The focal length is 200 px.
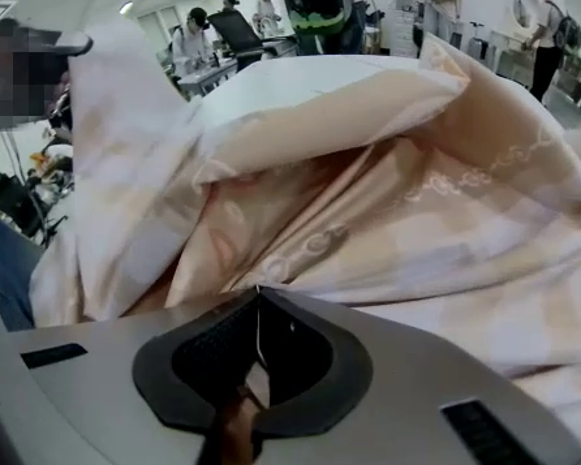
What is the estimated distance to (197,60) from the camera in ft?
4.861

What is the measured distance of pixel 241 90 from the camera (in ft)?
1.024

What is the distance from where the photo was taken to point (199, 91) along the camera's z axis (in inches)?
57.82

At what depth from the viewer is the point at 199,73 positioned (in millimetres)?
1450

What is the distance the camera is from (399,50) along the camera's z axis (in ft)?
6.232

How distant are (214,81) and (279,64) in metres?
1.911

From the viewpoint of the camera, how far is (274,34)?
2248mm

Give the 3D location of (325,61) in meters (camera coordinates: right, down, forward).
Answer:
(0.093, -0.377, 0.345)

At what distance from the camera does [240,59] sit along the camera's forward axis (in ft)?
3.463

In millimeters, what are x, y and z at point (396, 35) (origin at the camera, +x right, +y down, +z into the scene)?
(1597, -2543, 1752)

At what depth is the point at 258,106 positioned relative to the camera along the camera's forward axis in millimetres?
260

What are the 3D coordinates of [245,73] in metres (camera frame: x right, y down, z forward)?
(-0.098, -0.380, 0.369)

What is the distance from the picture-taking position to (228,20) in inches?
36.03

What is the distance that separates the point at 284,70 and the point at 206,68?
2025mm
